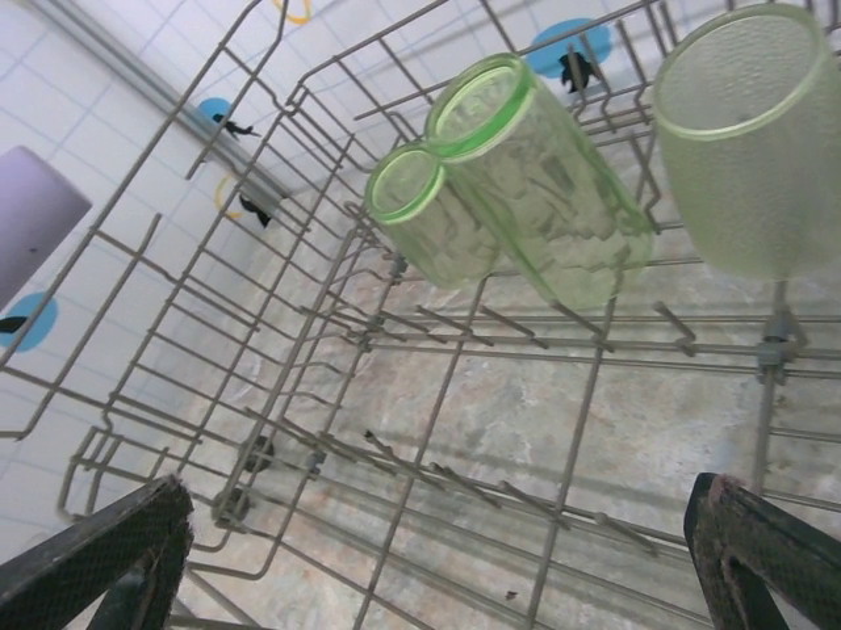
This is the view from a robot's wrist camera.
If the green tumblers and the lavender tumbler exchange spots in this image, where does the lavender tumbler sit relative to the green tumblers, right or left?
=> right
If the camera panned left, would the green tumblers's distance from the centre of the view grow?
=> yes
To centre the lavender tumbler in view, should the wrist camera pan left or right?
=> left
